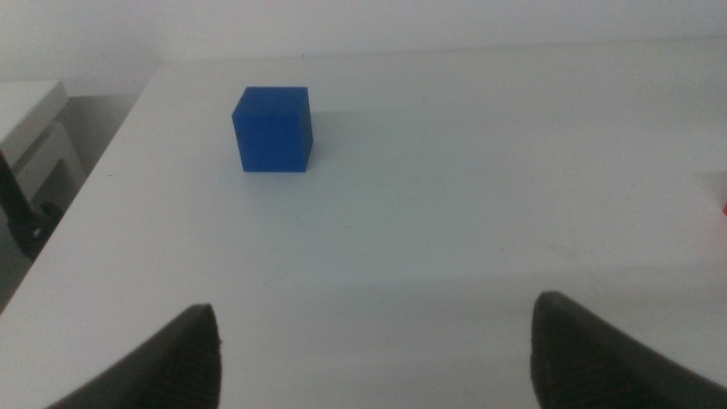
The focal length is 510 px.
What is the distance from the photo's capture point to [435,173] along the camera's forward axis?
1.292 ft

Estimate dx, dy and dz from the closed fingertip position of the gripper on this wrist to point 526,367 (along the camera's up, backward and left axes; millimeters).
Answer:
(-48, -133, -76)

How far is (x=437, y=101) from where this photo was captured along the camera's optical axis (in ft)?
1.616

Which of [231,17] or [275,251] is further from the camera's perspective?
[231,17]

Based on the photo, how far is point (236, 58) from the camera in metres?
0.599

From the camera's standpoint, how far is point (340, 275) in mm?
309

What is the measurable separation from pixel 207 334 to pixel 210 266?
21.7cm

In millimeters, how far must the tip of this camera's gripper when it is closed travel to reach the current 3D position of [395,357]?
148

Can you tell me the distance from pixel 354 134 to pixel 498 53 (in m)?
0.240

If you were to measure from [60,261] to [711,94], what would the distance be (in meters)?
0.559

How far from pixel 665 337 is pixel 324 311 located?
0.177 meters

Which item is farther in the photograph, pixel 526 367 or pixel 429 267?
pixel 429 267

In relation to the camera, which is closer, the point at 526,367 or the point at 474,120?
the point at 526,367

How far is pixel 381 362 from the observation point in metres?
0.257

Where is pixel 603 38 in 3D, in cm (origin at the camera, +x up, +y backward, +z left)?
(19.2, -59.6, -27.8)

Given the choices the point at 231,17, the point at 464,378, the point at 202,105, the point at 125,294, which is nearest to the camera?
the point at 464,378

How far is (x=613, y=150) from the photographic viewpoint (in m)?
0.410

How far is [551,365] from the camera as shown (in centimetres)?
10.7

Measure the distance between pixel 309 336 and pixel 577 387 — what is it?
191mm

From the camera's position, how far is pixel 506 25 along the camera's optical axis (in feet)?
1.918

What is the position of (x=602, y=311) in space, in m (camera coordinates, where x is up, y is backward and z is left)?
(-0.058, -0.278, -0.129)

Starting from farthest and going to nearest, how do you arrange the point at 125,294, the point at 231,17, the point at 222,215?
the point at 231,17 → the point at 222,215 → the point at 125,294

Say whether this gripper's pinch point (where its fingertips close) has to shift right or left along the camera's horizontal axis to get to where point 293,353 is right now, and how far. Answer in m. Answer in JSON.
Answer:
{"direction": "left", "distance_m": 0.039}

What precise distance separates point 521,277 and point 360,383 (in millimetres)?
116

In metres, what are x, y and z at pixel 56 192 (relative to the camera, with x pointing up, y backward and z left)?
(0.013, -0.562, 0.333)

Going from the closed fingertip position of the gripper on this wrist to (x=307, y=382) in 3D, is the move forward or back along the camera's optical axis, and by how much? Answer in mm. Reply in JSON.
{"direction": "forward", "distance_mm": 131}

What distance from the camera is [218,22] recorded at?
0.572 m
